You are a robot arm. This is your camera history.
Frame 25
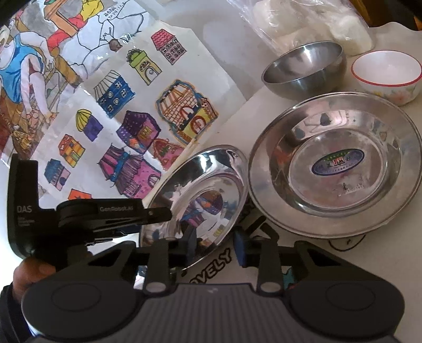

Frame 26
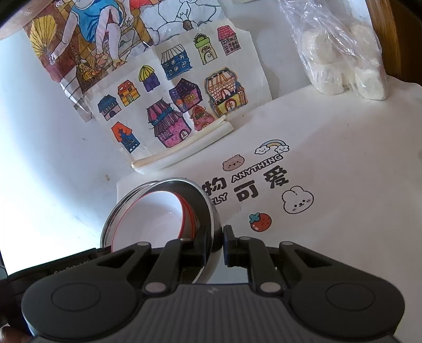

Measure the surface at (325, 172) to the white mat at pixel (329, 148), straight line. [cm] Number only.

4.9

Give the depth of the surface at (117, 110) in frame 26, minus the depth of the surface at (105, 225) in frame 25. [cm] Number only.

19.7

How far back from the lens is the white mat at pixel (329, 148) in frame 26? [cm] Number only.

25.2

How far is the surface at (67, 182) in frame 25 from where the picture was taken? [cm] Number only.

27.2

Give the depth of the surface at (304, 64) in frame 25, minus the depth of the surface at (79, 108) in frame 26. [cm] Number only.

-10.5

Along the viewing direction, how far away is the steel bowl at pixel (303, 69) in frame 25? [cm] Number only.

22.5

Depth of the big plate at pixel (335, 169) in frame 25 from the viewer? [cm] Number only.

14.9

